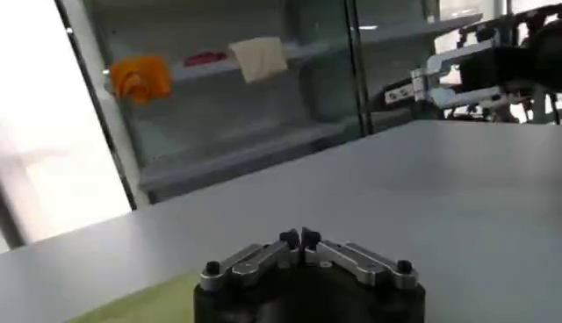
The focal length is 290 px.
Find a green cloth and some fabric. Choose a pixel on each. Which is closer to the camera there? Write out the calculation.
Green cloth: pixel (162, 303), depth: about 27.3 cm
Fabric: pixel (258, 52), depth: about 113.6 cm
Compare the depths: 27.3 < 113.6
Closer to the camera: green cloth
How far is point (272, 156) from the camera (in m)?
1.566
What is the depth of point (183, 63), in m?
1.188
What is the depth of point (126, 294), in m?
0.303
